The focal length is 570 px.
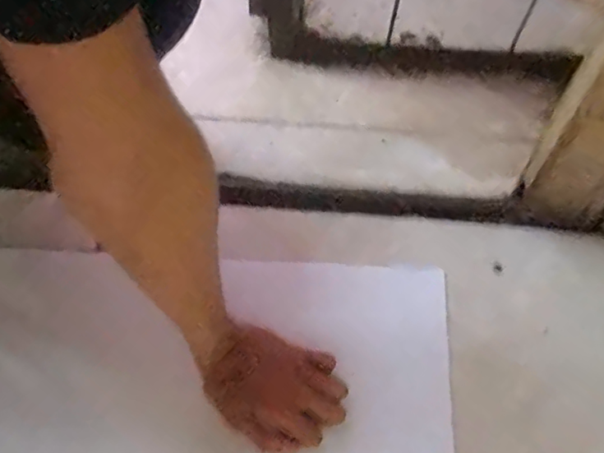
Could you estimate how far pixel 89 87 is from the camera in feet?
0.74

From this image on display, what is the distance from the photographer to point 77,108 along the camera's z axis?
231mm

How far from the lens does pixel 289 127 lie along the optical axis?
67.0 cm

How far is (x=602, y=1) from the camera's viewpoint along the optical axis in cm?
72.2

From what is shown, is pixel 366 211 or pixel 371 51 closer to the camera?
pixel 366 211

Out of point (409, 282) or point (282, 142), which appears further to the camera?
point (282, 142)

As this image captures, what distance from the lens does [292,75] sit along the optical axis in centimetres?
70.3

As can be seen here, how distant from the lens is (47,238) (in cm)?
57.7

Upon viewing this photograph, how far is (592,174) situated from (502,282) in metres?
0.13

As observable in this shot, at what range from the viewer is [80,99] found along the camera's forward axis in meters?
0.23

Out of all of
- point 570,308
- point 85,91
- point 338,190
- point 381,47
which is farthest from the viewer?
point 381,47

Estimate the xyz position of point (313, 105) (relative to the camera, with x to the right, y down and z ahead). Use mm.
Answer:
(13, -146, 682)

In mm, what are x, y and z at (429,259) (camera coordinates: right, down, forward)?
(128, 33, 577)

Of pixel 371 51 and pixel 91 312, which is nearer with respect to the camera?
pixel 91 312

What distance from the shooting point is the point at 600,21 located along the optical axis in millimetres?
726

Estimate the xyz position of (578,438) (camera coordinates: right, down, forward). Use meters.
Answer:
(0.254, 0.194, 0.528)

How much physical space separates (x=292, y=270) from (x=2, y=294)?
11.43 inches

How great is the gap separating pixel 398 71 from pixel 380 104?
0.06 m

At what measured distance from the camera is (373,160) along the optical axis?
65.5 centimetres

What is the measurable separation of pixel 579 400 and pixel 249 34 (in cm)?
54.1

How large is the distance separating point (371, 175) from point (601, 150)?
23.8cm

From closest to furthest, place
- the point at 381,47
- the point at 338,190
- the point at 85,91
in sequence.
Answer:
the point at 85,91, the point at 338,190, the point at 381,47

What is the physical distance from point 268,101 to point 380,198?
0.19 metres
